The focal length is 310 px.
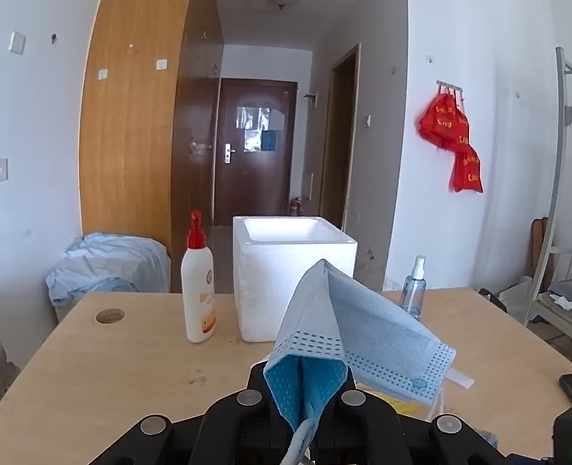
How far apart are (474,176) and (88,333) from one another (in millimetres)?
1966

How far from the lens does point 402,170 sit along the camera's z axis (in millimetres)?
1650

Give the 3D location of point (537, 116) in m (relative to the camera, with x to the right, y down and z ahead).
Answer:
(1.914, -0.948, 1.675)

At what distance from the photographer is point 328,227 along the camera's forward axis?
21.37 inches

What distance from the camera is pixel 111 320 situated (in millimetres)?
474

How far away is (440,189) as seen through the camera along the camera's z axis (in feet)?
5.606

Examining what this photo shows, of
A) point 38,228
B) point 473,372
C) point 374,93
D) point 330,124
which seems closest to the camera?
point 473,372

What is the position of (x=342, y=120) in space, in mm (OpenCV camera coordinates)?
(553, -1126, 2917)

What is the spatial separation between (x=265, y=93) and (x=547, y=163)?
3.399 meters

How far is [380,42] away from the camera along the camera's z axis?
70.79 inches

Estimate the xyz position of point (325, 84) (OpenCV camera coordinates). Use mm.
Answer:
(425, -1645, 3136)

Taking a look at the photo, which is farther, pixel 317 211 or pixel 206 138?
pixel 317 211

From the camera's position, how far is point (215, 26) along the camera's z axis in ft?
8.184

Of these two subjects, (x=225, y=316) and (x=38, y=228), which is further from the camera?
(x=38, y=228)

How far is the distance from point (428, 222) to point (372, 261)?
0.458 metres

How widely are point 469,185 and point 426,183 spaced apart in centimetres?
28.3

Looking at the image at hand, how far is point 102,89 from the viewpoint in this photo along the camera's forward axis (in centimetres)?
139.3

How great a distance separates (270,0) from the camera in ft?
7.500

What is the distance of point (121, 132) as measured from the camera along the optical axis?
58.43 inches

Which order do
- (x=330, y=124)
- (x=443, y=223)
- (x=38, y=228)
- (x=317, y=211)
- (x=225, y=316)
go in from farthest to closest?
(x=317, y=211) → (x=330, y=124) → (x=443, y=223) → (x=38, y=228) → (x=225, y=316)

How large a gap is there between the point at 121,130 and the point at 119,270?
2.590 feet

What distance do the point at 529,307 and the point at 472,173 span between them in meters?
0.863

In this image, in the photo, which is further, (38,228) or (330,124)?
(330,124)
